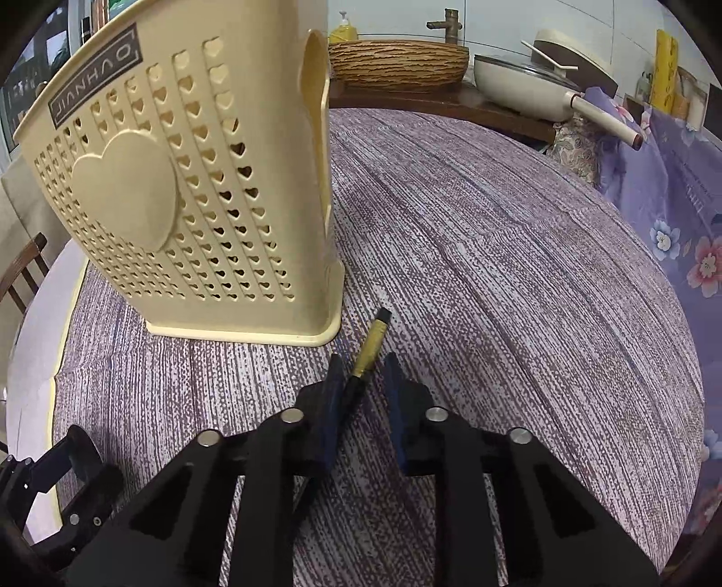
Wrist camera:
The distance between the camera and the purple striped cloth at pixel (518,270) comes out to 17 cm.
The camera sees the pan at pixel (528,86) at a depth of 38 cm.
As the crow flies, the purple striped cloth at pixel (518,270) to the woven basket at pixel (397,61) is 57 cm.
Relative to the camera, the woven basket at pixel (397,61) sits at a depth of 45 cm.
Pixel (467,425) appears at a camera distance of 7 cm.
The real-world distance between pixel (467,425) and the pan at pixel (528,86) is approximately 64 cm.
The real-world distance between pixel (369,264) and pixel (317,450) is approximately 12 cm.
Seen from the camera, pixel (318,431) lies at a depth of 7 cm.
